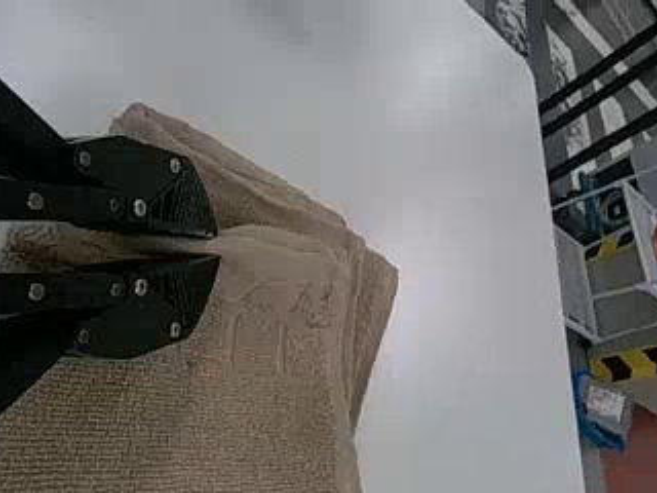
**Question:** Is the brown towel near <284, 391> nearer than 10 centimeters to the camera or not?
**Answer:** No.

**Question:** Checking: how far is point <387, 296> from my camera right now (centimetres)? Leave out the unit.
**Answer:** 31.9

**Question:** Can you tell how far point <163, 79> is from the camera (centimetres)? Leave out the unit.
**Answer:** 30.8

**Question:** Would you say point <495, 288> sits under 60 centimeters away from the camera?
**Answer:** Yes.

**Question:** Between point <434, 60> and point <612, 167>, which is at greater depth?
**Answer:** point <612, 167>

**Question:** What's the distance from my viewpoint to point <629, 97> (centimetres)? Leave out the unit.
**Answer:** 444.9

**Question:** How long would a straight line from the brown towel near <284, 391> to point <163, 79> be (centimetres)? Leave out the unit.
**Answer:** 21.9

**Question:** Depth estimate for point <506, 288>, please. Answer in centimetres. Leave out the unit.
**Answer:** 44.0

